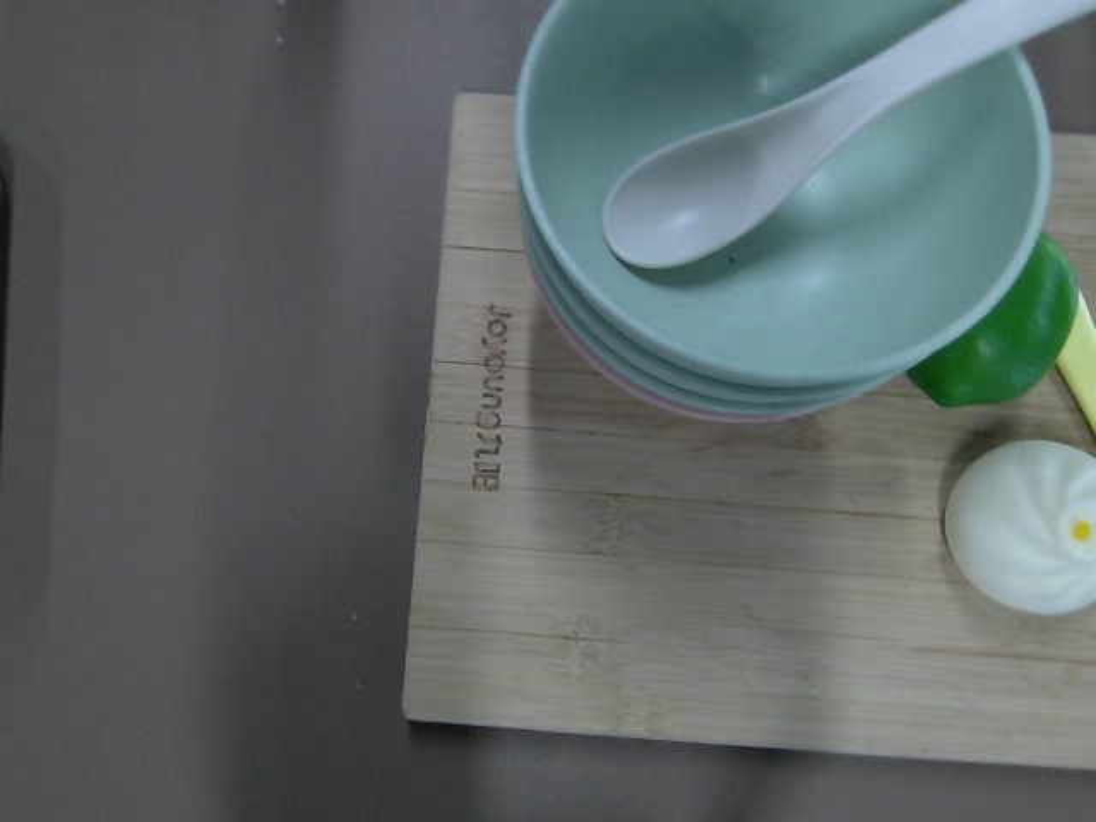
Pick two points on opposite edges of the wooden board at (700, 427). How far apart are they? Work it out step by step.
True size ~ 20.9 cm
Endpoints: (430, 406), (986, 450)
Apparent size = sqrt((986 - 430)**2 + (450 - 406)**2) = 558 px
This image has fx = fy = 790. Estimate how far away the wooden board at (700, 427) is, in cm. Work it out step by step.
Distance from the camera = focal length * true size / apparent size = 790 * 20.9 / 558 = 29.6 cm
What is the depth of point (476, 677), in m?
0.288
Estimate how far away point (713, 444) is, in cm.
29.6
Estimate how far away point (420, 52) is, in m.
0.331
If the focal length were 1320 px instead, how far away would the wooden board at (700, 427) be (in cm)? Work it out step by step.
Distance from the camera = focal length * true size / apparent size = 1320 * 20.9 / 558 = 49.4 cm
